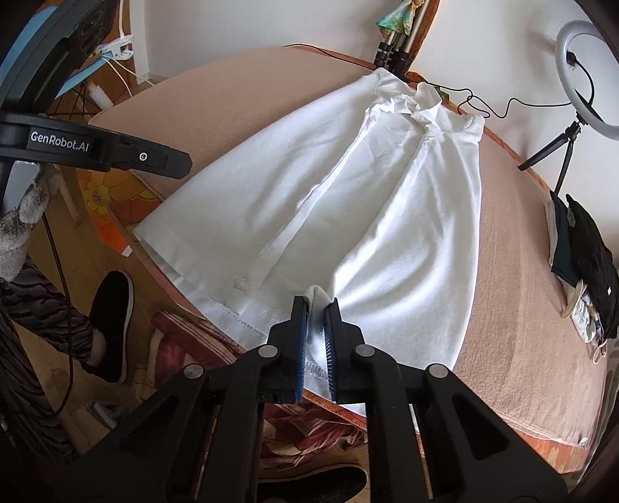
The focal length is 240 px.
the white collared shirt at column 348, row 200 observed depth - 6.9 in
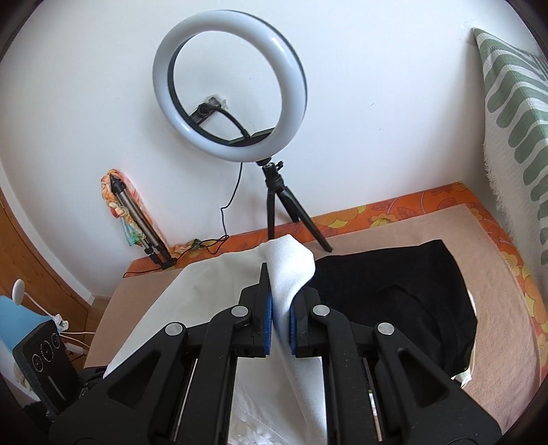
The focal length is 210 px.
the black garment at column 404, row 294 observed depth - 8.1 in
